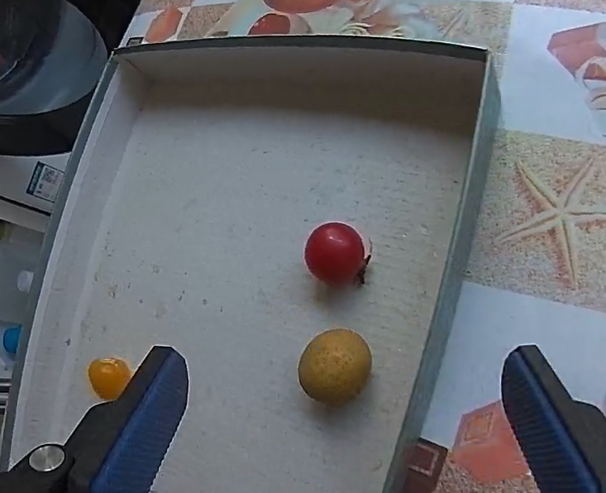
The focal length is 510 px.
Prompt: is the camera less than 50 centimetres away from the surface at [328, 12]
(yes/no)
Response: yes

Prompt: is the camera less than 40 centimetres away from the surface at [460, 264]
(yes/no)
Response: yes

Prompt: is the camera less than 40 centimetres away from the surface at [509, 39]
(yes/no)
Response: yes

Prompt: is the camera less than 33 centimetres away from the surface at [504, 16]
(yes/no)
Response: yes

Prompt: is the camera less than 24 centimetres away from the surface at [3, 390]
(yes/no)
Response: no

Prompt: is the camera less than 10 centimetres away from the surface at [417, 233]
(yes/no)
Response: no

